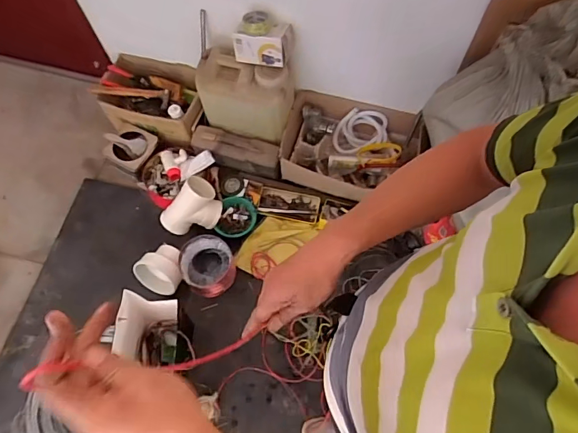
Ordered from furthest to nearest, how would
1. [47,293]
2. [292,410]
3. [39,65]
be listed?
[39,65]
[47,293]
[292,410]

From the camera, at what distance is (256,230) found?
1.635 meters

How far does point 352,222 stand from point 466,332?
225 millimetres

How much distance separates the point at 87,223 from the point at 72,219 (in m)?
0.055

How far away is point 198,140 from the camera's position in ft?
5.448

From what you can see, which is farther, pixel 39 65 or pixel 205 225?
pixel 39 65

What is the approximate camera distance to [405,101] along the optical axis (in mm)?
1970

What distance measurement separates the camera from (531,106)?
111.9 centimetres

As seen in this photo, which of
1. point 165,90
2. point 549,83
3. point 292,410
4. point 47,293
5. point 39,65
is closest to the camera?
point 549,83

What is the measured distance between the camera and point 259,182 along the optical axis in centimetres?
167.7

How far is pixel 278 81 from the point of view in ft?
5.026

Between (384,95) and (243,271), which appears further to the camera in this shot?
(384,95)

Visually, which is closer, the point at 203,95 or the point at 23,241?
the point at 203,95

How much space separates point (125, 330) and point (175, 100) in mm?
990

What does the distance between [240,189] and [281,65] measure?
0.504 metres

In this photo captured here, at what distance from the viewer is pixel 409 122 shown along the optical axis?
1644 millimetres

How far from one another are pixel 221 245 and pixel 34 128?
111.0 centimetres

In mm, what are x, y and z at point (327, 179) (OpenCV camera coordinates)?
(139, -135, 1524)

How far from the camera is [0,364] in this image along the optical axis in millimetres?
1445

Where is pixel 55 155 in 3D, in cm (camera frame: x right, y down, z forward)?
(-109.2, -28.5, 198.7)

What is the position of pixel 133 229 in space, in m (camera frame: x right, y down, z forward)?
(-0.642, 0.054, 1.748)

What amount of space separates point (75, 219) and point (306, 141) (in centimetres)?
95.7

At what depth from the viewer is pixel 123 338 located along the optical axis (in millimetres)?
1206
